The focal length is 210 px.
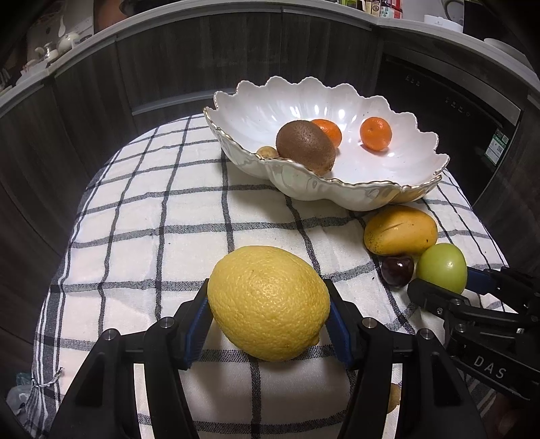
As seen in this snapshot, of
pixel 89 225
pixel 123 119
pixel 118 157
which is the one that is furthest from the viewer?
pixel 123 119

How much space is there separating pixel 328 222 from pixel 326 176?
5.9 centimetres

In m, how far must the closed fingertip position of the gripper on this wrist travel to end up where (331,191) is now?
0.08

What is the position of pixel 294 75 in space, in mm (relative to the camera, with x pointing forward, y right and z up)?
(616, 102, 578)

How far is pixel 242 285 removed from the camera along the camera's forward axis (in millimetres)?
79

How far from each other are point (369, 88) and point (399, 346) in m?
0.95

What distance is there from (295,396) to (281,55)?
33.59 inches

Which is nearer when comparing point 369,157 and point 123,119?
point 369,157

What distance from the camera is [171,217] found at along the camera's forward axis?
0.18 m

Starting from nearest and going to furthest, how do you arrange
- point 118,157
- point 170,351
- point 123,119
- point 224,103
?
point 170,351 → point 224,103 → point 118,157 → point 123,119

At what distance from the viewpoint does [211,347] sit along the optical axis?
4.51 inches

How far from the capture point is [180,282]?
141 millimetres

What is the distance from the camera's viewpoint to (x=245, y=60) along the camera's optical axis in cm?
55.0

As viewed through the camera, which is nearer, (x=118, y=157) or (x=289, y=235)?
(x=289, y=235)

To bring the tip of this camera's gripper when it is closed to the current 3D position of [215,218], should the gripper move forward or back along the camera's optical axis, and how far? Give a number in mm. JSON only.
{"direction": "forward", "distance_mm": 51}

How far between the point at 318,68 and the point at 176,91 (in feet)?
1.78

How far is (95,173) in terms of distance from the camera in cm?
74.3

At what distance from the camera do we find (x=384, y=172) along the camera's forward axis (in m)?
0.22

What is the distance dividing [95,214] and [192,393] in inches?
8.47

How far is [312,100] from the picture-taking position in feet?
0.96

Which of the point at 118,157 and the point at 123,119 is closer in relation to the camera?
the point at 118,157

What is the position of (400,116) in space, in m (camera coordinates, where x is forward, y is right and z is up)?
(0.232, 0.202, 0.172)

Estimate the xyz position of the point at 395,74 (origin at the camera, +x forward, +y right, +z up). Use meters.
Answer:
(0.480, 0.463, 0.562)

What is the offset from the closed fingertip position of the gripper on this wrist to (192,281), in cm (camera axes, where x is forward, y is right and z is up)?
(1.3, -5.5, -0.3)

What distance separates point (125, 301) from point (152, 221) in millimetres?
81

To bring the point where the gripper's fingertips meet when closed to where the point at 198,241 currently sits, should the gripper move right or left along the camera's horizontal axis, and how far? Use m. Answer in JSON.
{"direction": "left", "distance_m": 0.057}

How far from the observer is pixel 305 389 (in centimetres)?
9.8
